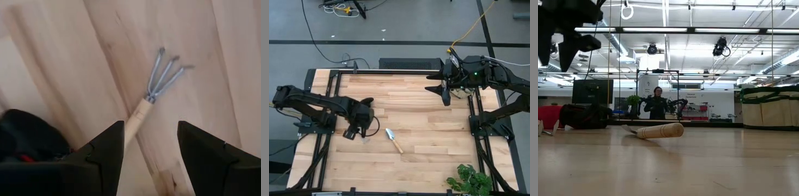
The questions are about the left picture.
Q1. After going 200 mm forward, am I still short of the mini rake seen at (152, 93)? Answer yes or no.
A1. no

